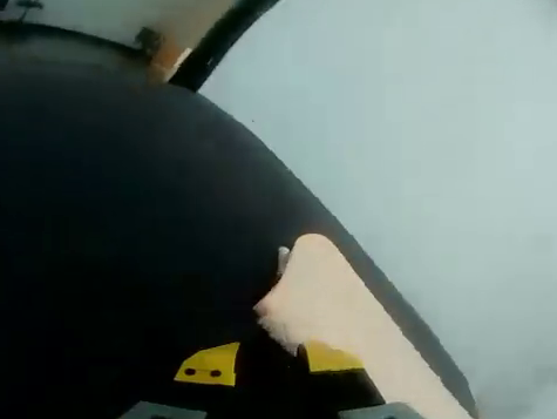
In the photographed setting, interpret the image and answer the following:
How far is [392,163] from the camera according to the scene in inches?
19.63

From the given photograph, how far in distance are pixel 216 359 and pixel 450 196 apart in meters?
0.570

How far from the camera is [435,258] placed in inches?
19.52

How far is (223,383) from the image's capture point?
0.071m

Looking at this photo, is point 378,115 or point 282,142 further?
point 282,142

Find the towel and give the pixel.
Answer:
(347, 311)

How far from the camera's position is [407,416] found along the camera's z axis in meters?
0.045

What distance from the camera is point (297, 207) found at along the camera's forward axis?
386 millimetres

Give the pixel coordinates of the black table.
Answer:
(72, 222)

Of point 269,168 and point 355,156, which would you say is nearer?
point 269,168

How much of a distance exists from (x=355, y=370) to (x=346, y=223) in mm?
491

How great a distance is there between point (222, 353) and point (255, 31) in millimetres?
681

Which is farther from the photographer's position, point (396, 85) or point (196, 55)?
point (196, 55)

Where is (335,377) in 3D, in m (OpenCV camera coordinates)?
(0.021, 0.061, 0.074)

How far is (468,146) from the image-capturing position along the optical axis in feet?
1.417

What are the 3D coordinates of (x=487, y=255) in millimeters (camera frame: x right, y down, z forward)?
(519, 96, 447)

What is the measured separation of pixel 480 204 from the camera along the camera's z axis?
442 mm

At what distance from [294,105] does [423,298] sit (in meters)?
0.561

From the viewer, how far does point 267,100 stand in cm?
55.4
